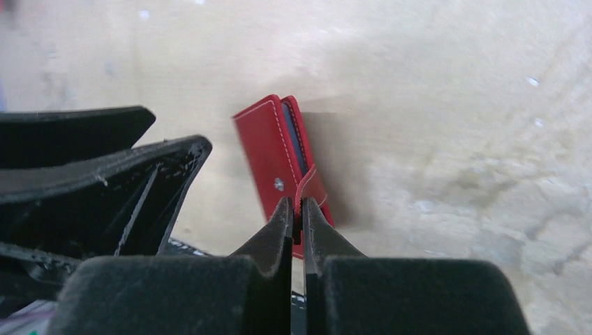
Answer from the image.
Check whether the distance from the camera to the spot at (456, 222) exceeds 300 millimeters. no
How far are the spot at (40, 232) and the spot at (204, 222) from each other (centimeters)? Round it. Straight line: 19 centimeters.
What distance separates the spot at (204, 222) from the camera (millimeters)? Depth: 300 millimeters.
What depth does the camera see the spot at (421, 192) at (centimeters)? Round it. Looks like 18 centimeters.
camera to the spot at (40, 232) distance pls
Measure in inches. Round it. Estimated at 5 inches.
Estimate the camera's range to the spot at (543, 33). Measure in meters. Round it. Maybe 0.13 meters.
